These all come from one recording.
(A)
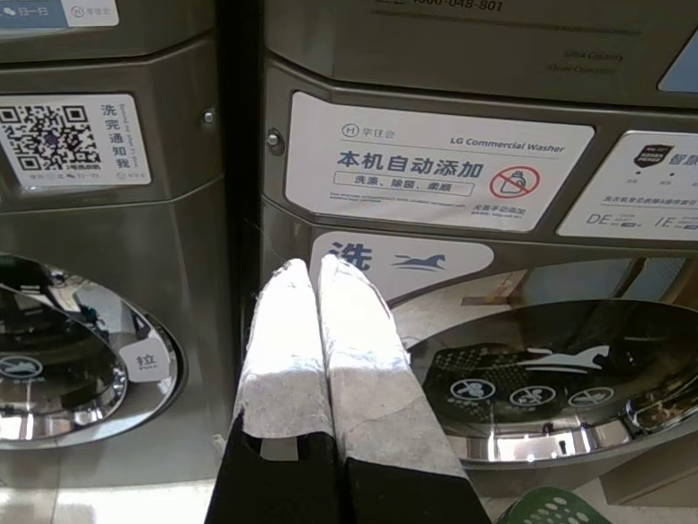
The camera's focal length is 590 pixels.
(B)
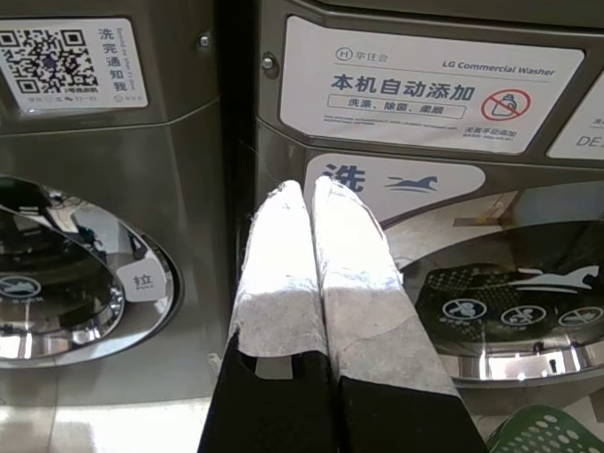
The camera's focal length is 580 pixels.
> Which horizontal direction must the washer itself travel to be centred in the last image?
left
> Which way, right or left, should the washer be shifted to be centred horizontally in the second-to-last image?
left
